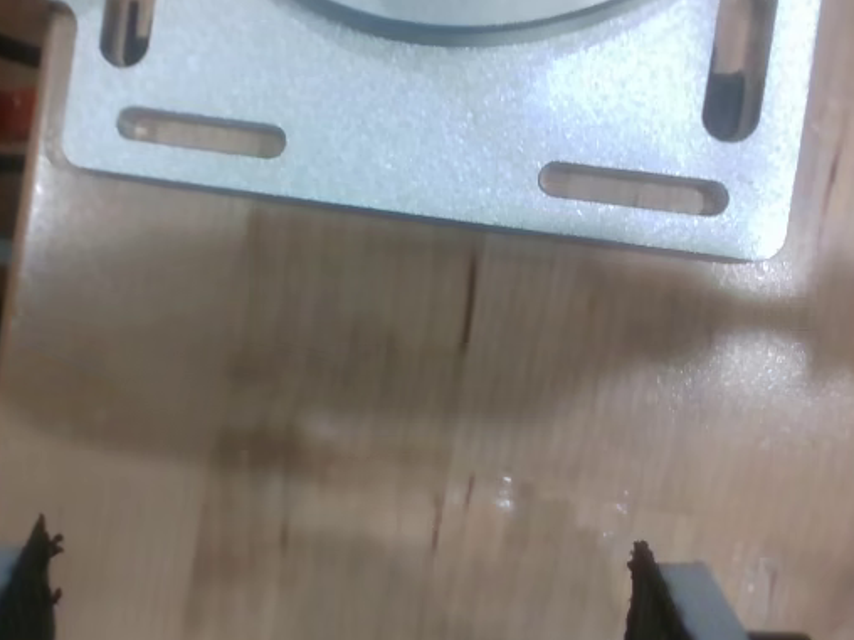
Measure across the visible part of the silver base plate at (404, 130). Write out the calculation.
Actual size ≈ 12.7 cm
Opposite edges: (69, 86), (807, 86)
Apparent size = 807 − 69 = 738 px
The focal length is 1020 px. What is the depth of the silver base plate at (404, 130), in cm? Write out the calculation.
Depth = focal length × actual size / apparent size = 1020 × 12.7 / 738 = 17.6 cm
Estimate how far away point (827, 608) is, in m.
0.177
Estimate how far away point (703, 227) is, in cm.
17.4
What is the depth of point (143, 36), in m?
0.186
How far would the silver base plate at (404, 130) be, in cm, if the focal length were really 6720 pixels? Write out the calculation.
Depth = focal length × actual size / apparent size = 6720 × 12.7 / 738 = 115.6 cm
